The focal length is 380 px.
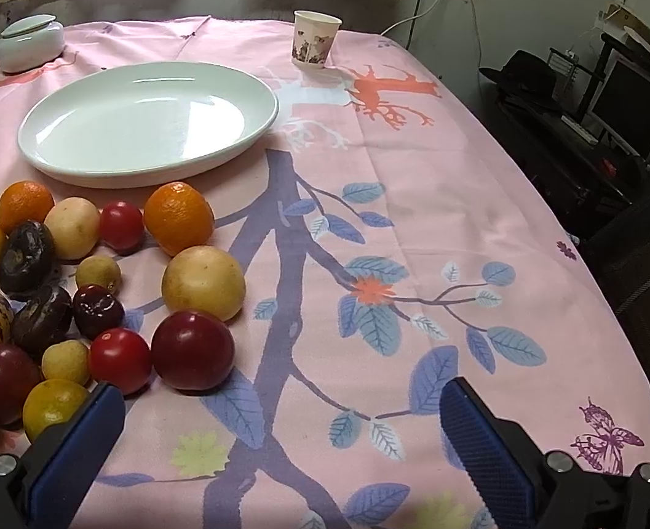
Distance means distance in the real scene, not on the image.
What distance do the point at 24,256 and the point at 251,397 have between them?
15.7 cm

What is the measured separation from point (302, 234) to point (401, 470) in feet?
0.552

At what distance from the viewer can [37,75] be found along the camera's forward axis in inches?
16.13

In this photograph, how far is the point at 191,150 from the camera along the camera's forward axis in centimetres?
30.5

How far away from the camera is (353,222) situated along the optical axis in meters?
0.284

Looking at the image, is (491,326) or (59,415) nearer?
(59,415)

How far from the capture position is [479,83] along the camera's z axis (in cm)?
126.1

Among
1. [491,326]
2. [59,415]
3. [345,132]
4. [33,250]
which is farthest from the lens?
[345,132]

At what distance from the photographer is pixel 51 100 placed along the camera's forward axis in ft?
0.980

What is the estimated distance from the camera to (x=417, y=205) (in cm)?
31.2

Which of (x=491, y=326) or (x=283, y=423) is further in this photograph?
(x=491, y=326)

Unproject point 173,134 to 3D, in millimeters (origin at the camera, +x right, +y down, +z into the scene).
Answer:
(-140, -123, 320)

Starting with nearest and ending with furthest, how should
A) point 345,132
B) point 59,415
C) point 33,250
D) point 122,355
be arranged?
point 59,415 < point 122,355 < point 33,250 < point 345,132

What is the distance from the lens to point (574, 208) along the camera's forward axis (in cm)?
80.8

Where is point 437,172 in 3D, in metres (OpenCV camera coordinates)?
(0.111, -0.090, 0.353)

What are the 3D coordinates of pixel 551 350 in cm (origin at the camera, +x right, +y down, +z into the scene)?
(15.9, 5.7, 22.4)

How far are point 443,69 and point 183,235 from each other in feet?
4.382

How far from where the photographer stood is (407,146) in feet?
1.244

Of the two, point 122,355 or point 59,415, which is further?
point 122,355

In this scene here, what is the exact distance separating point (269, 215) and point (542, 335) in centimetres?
21.5

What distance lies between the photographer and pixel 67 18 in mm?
883

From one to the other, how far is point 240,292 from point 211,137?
7.57 inches

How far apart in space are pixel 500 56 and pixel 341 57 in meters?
0.989
